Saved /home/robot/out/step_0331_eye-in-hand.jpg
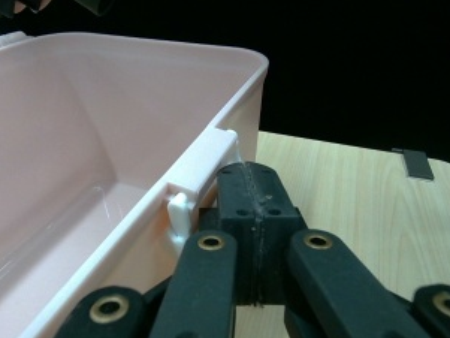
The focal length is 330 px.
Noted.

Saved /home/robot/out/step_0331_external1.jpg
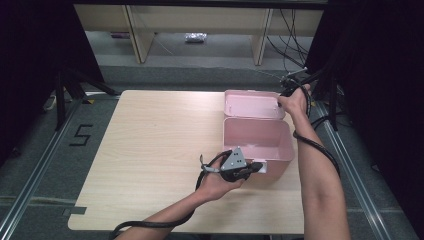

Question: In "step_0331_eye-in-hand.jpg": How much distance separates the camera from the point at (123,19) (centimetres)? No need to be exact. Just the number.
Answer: 97

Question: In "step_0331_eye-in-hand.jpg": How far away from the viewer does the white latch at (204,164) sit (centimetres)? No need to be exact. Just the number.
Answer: 9

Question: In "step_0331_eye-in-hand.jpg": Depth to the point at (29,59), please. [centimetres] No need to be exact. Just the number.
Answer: 21

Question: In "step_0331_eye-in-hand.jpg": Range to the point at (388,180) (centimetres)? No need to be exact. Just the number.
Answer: 30

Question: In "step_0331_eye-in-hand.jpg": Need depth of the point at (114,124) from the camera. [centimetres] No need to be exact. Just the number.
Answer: 25

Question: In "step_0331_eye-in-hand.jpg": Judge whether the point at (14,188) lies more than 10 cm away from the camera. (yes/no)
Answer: Yes.

